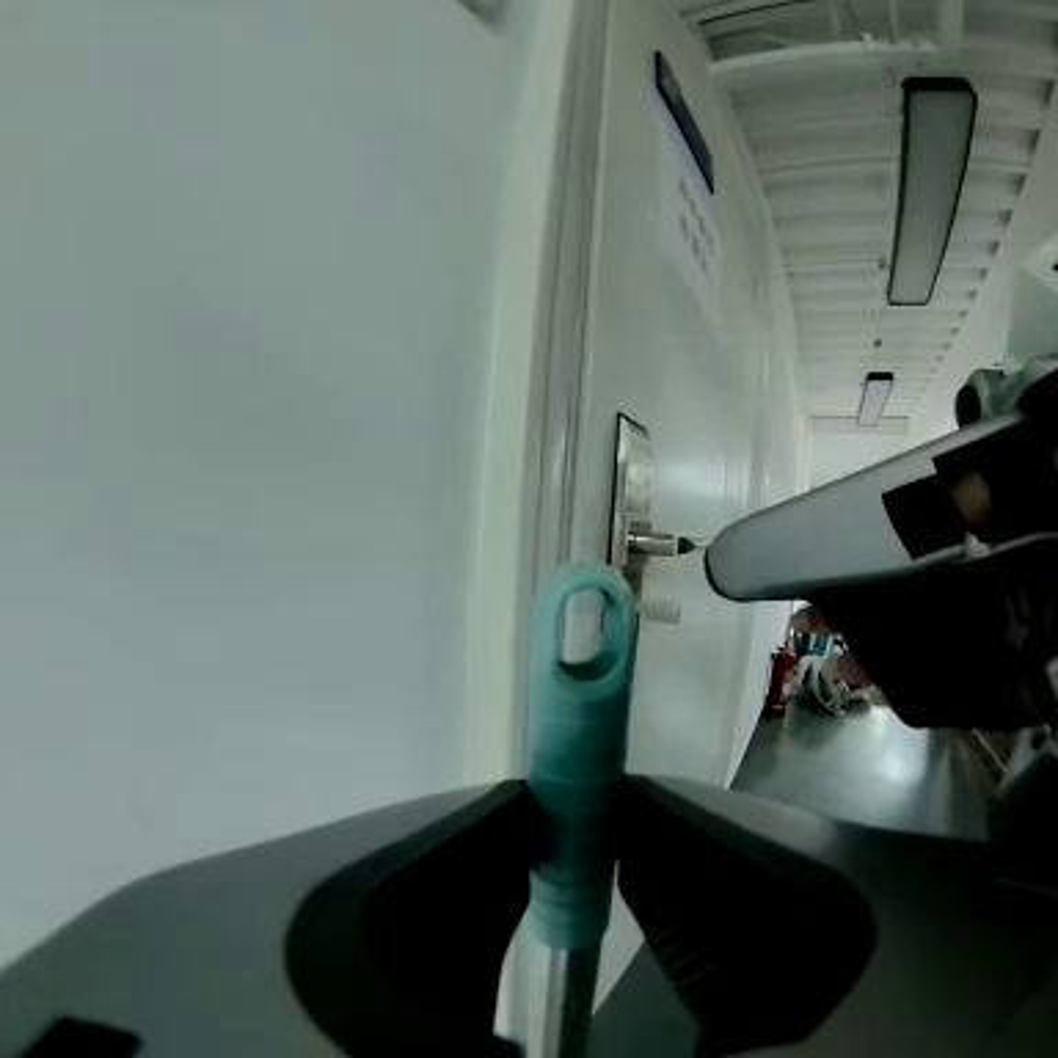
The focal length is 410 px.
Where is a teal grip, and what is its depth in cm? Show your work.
Pixel: (577, 703)
Edges: (530, 756), (624, 758)
Size in pixels = √((624 - 530)² + (758 - 756)²) = 94 px
Actual size ≈ 2.3 cm
Depth = focal length · actual size / size in pixels = 410 · 2.3 / 94 = 10.0 cm
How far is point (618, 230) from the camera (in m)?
0.354
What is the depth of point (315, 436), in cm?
16.2
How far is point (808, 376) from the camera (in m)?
3.037
